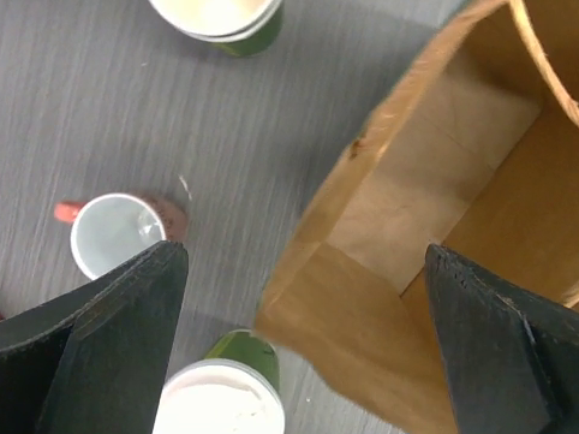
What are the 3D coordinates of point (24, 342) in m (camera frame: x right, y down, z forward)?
(-0.040, 0.019, 0.074)

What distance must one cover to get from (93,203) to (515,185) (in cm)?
30.8

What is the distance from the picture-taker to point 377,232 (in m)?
0.409

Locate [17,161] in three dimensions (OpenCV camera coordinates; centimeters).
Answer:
(-24.3, -5.0, 43.0)

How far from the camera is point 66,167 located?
0.428 metres

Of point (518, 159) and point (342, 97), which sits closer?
point (518, 159)

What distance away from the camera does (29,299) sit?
444 millimetres

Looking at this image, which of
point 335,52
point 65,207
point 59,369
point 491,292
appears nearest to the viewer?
point 59,369

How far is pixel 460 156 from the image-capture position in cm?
39.7

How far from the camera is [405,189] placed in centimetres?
40.4

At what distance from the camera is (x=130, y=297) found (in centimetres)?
10.6

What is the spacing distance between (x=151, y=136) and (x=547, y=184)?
0.318 meters

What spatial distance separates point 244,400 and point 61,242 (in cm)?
23.2

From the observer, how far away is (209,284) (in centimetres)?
43.0

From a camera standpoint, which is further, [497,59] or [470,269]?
[497,59]

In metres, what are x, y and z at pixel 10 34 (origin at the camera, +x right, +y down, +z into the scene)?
(-0.246, -0.161, 0.418)

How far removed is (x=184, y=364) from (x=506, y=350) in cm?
39.3

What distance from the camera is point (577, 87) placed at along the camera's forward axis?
1.012 feet

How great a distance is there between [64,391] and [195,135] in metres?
0.354

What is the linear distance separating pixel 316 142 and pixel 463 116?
128mm

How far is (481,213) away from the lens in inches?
14.66

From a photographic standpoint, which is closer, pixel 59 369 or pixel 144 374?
pixel 59 369

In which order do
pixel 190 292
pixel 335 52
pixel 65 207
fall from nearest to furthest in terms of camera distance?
pixel 65 207 < pixel 335 52 < pixel 190 292
